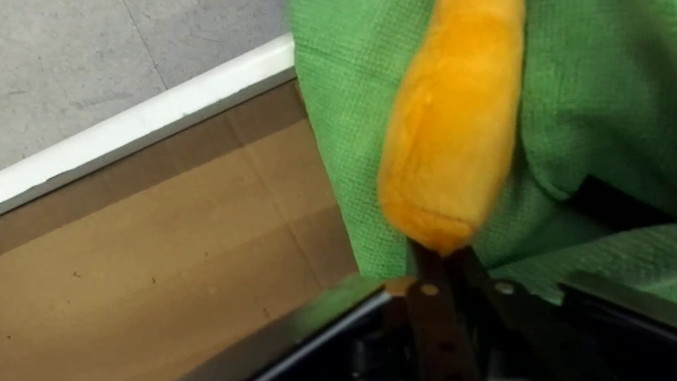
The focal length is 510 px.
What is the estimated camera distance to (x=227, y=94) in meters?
0.204

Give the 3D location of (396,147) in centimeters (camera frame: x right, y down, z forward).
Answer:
(1.7, -1.2, 14.7)

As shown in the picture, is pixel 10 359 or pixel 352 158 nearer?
pixel 352 158

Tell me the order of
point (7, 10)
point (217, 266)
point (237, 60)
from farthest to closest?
point (7, 10) → point (217, 266) → point (237, 60)

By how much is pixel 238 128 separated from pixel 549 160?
166 mm

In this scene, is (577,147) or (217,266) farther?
(217,266)

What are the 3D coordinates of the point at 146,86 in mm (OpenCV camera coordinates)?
(-285, -155, 776)

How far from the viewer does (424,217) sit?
0.145 metres

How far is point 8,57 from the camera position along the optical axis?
0.790 m

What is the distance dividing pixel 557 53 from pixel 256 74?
0.355ft

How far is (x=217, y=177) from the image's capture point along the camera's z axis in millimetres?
285

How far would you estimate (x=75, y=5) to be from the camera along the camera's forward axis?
2.494 ft

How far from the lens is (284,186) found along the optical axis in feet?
0.937

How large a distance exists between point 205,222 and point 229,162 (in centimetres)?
4.1

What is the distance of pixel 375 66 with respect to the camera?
16.5cm

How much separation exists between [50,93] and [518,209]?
81.3 centimetres

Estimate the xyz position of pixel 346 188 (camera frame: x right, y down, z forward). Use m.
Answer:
(0.003, -0.001, 0.173)

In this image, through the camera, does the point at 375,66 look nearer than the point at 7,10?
Yes

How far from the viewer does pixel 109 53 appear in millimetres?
771

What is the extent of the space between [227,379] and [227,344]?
11 mm

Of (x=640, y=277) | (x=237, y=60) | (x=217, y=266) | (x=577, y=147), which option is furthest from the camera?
(x=217, y=266)

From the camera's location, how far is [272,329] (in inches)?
4.61

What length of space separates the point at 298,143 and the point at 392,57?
0.117 meters
